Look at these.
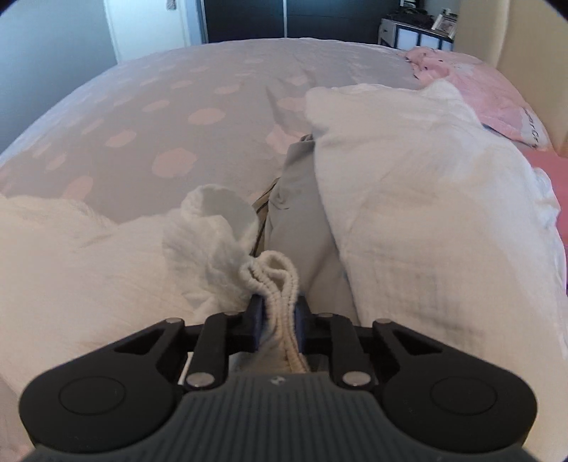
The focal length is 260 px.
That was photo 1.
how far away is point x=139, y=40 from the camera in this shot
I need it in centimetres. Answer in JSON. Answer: {"estimate_cm": 167.4}
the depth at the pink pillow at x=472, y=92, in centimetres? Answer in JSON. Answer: {"estimate_cm": 46.6}
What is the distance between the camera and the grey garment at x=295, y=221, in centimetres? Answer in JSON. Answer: {"estimate_cm": 21.5}
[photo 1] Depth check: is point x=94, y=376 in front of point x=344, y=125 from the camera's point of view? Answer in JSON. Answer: {"estimate": true}
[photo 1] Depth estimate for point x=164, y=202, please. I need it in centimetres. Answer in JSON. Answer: {"estimate_cm": 30.2}
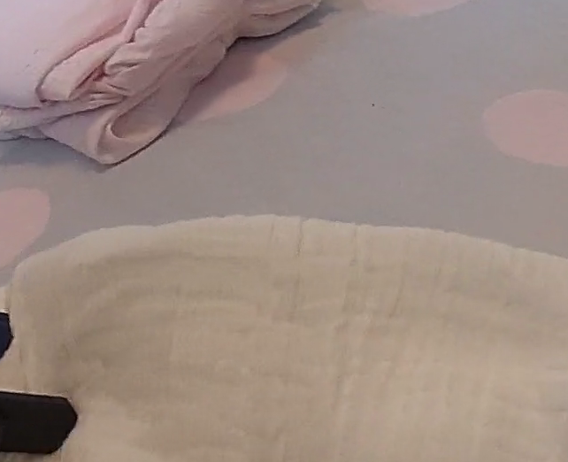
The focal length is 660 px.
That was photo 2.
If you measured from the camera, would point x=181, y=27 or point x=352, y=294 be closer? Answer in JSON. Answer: {"estimate": "point x=352, y=294"}
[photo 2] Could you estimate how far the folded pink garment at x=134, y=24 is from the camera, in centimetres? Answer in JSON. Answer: {"estimate_cm": 34.5}
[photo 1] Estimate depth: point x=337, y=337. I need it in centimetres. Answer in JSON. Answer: {"estimate_cm": 8.0}
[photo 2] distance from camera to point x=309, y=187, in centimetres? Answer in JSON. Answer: {"estimate_cm": 29.3}
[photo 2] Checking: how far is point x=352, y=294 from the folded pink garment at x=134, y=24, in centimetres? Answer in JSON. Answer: {"estimate_cm": 25.0}
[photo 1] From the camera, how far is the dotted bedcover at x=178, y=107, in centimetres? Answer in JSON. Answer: {"estimate_cm": 49.4}
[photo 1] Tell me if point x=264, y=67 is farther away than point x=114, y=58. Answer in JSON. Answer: {"estimate": false}
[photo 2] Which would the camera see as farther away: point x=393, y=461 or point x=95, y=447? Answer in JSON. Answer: {"estimate": "point x=95, y=447"}
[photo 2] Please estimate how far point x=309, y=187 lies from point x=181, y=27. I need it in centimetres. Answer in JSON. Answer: {"estimate_cm": 11.9}
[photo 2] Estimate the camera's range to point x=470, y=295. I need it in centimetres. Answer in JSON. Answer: {"estimate_cm": 14.9}
